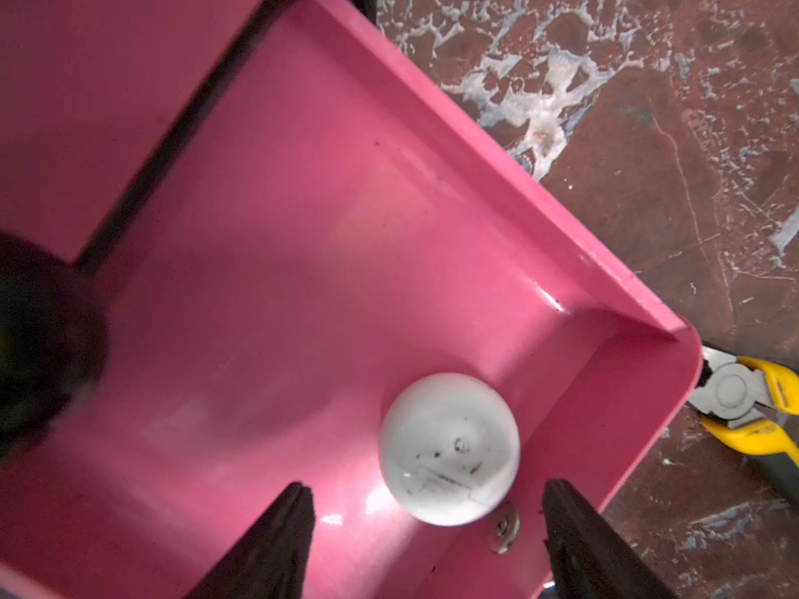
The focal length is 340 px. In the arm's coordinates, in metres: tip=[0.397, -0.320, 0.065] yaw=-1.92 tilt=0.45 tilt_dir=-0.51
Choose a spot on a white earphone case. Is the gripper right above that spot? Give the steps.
White earphone case: at (450, 449)
Spot straight below the gripper: (424, 465)
Gap right in the picture ≈ 0.009 m
Gap up in the picture ≈ 0.005 m
Picture right, in the arm's axes = (cos(yaw), sin(yaw)) = (cos(-1.92), sin(-1.92)) = (-0.342, -0.940)
Picture up, in the arm's axes = (-sin(yaw), cos(yaw)) = (0.940, -0.342)
Move = gap right × picture right + gap up × picture up = 0.009 × (-0.342, -0.940) + 0.005 × (0.940, -0.342) = (0.002, -0.010) m
New position = tip + move = (0.397, -0.320) + (0.002, -0.010) = (0.399, -0.330) m
Distance to move = √(0.002² + (-0.010)²) = 0.010 m
Lined up (within 0.02 m)? 0.010 < 0.02, so yes
